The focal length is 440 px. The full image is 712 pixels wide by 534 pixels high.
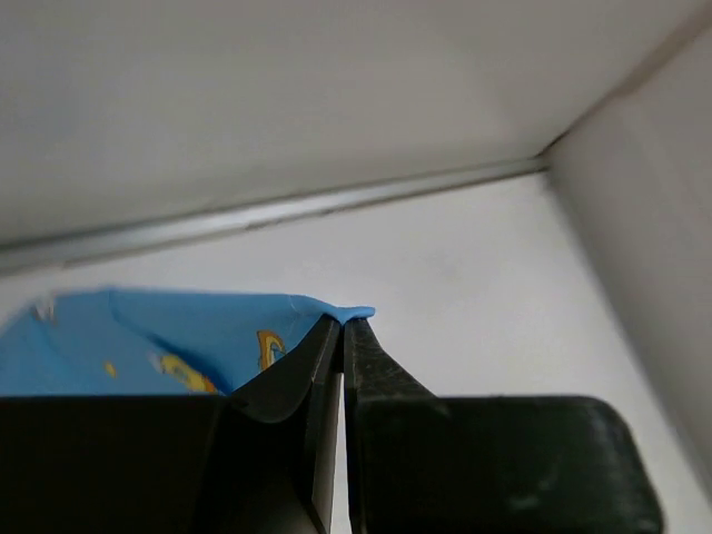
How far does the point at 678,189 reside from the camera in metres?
0.626

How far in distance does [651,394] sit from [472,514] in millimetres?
799

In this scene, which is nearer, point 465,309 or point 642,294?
point 465,309

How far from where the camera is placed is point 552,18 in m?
0.418

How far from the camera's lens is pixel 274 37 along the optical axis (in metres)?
0.312

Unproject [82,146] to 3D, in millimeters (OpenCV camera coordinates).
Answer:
(-218, -100, 340)

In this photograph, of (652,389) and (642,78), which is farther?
(652,389)

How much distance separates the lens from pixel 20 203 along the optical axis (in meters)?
0.375

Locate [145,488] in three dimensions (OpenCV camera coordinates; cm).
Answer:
(-1.5, 1.5, 3.0)

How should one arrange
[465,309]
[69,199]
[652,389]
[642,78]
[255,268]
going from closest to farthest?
1. [69,199]
2. [255,268]
3. [465,309]
4. [642,78]
5. [652,389]

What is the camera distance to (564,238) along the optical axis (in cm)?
71.4

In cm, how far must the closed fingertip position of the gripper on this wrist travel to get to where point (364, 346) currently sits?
4.2

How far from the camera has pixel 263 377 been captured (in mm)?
89

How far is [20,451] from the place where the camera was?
32 mm

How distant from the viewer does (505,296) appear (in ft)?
2.040

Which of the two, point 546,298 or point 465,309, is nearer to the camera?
point 465,309

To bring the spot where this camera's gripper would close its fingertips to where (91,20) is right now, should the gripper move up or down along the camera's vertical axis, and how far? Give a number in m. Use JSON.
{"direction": "up", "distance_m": 0.163}

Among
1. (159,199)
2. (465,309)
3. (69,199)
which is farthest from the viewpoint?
(465,309)

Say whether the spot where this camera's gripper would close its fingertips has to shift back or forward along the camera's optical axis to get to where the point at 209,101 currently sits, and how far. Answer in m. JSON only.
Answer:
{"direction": "forward", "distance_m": 0.198}

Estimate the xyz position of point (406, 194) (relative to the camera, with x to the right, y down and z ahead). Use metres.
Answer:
(0.068, -0.113, 0.622)

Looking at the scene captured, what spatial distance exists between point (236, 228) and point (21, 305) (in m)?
0.216

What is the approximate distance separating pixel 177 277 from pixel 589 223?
2.187ft

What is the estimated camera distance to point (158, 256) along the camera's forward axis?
0.460 m

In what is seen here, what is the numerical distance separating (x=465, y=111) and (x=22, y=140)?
0.444m

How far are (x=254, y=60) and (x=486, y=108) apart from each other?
1.073 feet

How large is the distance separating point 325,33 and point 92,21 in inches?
6.07

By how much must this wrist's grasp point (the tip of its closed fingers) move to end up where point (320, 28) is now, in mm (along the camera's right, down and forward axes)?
(-23, -198, 172)
